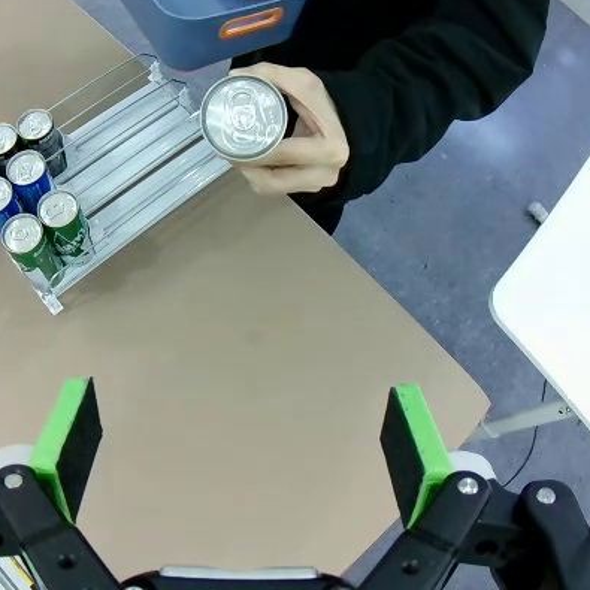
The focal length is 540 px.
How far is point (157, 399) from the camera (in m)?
0.674
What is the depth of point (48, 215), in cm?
61.6
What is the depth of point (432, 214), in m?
1.856
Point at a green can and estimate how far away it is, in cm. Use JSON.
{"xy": [61, 217], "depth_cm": 61.8}
